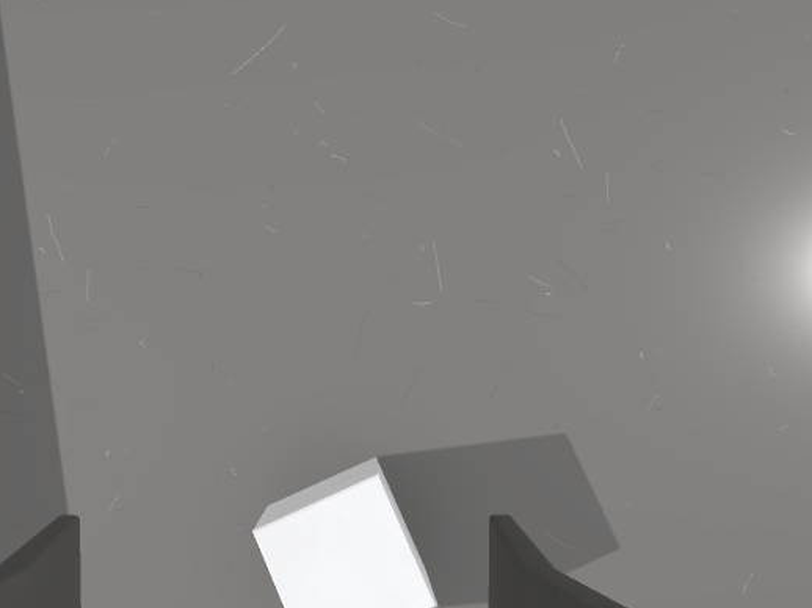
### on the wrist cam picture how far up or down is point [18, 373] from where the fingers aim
up: 9 mm

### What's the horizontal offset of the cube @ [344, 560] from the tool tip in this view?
right: 12 mm

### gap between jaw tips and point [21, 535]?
201 mm

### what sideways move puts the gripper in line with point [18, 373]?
left: 120 mm

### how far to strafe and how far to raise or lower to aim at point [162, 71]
left: 65 mm and up: 134 mm

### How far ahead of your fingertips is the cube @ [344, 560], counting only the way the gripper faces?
108 mm

